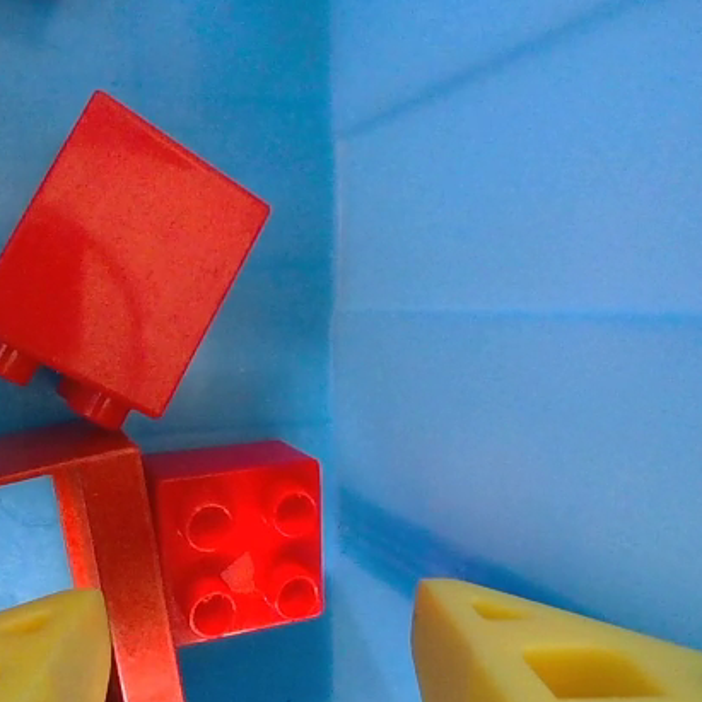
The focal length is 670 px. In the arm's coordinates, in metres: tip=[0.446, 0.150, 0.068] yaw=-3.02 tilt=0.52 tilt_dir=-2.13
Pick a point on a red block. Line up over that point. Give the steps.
Red block: at (118, 277)
Spot straight below the gripper: (211, 559)
Offset right in the image ≈ -0.016 m
Offset up in the image ≈ 0.048 m
Image right, in the arm's axes = (cos(yaw), sin(yaw)) = (cos(-3.02), sin(-3.02)) = (-0.993, -0.121)
Image up, in the arm's axes = (-sin(yaw), cos(yaw)) = (0.121, -0.993)
Move = offset right × image right + offset up × image up = -0.016 × (-0.993, -0.121) + 0.048 × (0.121, -0.993) = (0.022, -0.046) m
Goal = tip + move = (0.446, 0.150) + (0.022, -0.046) = (0.468, 0.104) m
Length of the move = √(0.022² + (-0.046)²) = 0.051 m
Lined up to begin with (within 0.02 m)? 0.051 ≥ 0.02, so no
